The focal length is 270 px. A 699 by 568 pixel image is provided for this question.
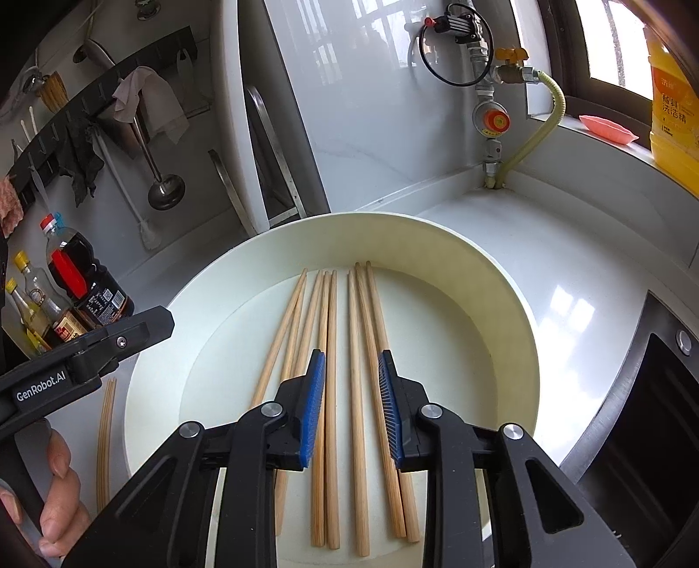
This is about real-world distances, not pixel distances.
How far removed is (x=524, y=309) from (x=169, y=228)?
0.570 metres

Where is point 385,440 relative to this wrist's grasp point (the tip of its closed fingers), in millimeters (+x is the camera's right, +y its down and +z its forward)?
(20, 51, 18)

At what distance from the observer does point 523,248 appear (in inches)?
10.84

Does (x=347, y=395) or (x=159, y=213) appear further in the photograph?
(x=159, y=213)

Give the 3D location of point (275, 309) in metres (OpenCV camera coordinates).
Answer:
(-0.075, 0.012, 0.258)

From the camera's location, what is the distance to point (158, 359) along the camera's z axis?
0.190 metres

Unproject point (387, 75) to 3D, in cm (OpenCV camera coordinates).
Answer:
(4.4, -26.9, 24.0)

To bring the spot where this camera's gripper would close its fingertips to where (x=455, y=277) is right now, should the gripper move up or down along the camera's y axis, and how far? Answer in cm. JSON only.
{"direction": "up", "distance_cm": 5.2}

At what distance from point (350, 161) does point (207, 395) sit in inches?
11.54

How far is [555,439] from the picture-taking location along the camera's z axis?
133 mm

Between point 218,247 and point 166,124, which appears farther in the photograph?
point 218,247

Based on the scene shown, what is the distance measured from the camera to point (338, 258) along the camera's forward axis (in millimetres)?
272

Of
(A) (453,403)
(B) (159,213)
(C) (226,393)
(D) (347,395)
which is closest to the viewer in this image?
(A) (453,403)

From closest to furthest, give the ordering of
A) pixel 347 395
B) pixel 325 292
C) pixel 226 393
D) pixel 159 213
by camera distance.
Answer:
1. pixel 347 395
2. pixel 226 393
3. pixel 325 292
4. pixel 159 213

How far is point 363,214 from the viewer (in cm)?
23.7

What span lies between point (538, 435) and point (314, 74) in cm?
34.0

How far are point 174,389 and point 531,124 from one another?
56.0cm

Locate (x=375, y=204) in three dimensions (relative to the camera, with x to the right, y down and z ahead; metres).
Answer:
(0.031, -0.122, 0.336)

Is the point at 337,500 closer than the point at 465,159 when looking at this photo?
Yes

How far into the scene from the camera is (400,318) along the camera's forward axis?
0.715 feet

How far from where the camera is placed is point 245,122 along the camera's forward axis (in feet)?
0.675

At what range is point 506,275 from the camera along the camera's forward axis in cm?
14.6

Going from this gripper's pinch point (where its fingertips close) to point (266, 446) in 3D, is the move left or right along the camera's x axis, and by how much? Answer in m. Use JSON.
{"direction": "left", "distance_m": 0.025}

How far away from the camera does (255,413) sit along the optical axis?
0.075 m

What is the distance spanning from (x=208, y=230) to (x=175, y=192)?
0.128 metres

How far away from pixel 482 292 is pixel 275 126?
287 millimetres

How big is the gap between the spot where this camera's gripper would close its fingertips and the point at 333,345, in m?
0.079
